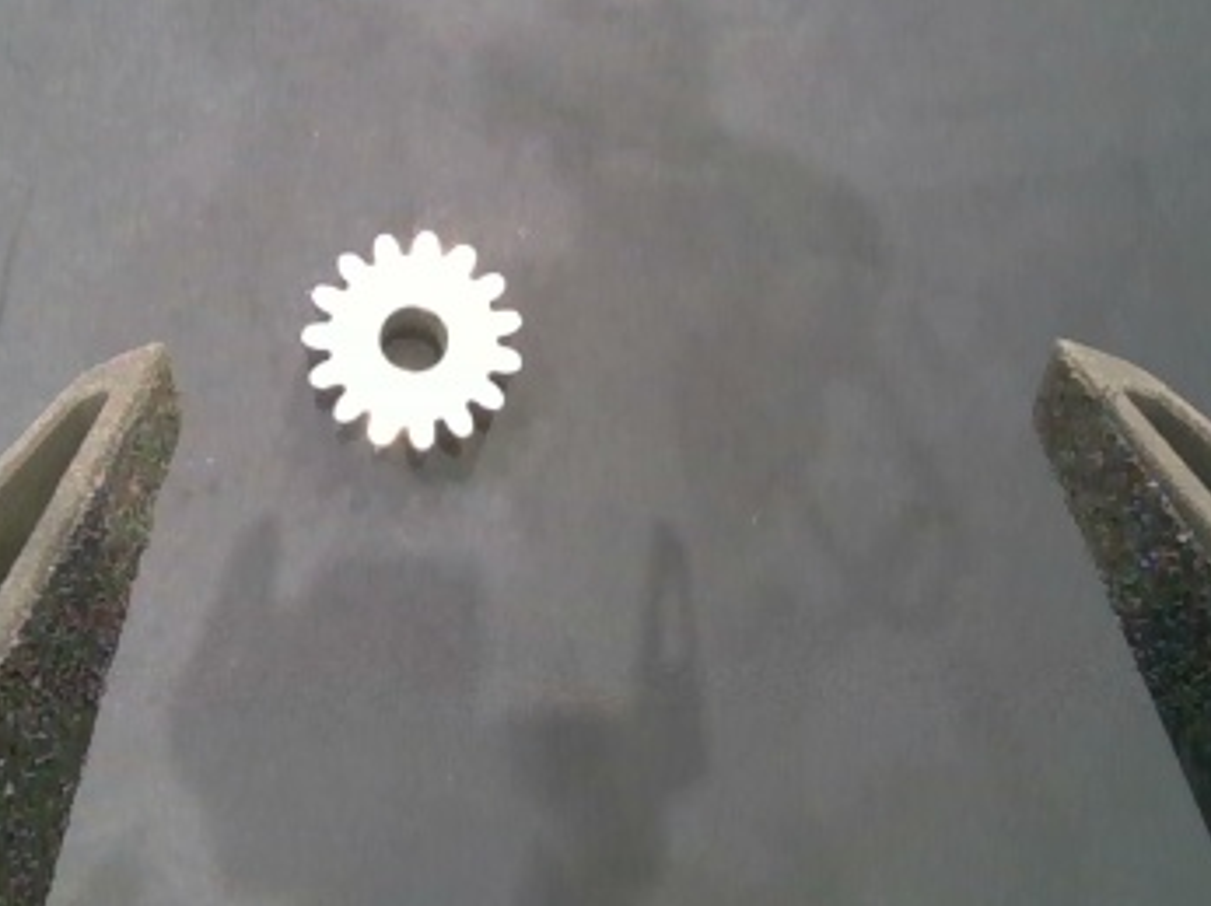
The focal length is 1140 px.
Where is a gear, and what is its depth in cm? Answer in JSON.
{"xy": [411, 327], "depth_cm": 27.2}
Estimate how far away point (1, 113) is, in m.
0.285
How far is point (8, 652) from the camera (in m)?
0.083
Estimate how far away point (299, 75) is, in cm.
29.4
